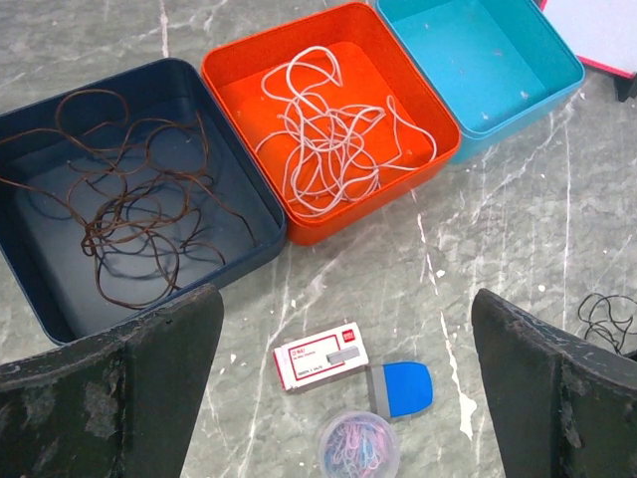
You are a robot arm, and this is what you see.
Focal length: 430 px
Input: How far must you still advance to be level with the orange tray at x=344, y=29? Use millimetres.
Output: 379mm
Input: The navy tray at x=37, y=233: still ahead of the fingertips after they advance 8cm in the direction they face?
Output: yes
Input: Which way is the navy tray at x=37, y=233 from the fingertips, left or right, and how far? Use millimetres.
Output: 262mm left
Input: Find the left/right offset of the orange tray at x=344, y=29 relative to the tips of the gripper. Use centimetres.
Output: 1.7cm left
